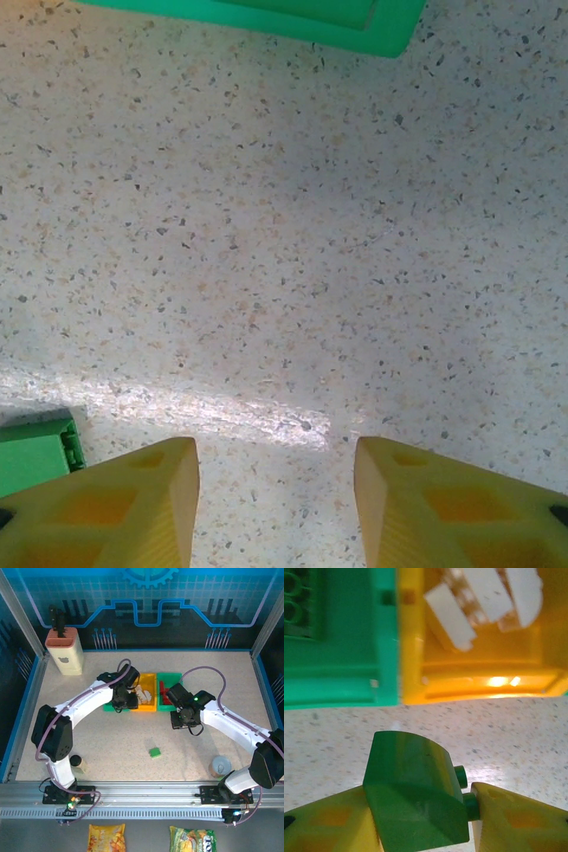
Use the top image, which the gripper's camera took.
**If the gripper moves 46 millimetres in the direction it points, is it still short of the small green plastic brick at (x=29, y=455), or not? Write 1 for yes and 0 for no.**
1

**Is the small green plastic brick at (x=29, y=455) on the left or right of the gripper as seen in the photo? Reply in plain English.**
To center on the small green plastic brick at (x=29, y=455), the arm must translate left.

